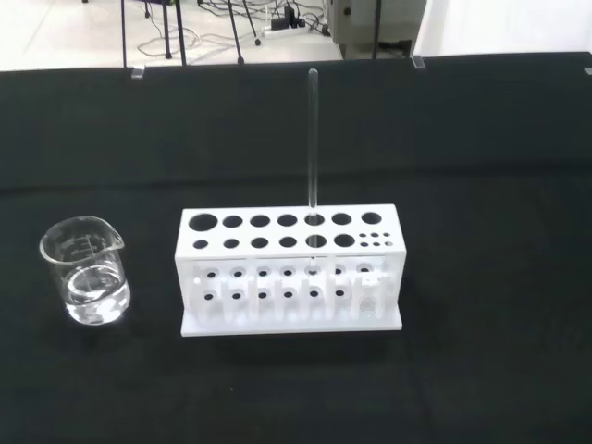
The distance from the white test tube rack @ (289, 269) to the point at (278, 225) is 4.8 centimetres.
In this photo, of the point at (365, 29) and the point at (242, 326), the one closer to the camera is the point at (242, 326).
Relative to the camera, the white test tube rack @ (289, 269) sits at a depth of 58.4 centimetres.
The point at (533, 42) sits 136.2 centimetres from the camera.
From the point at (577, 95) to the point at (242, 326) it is 70.7 centimetres.
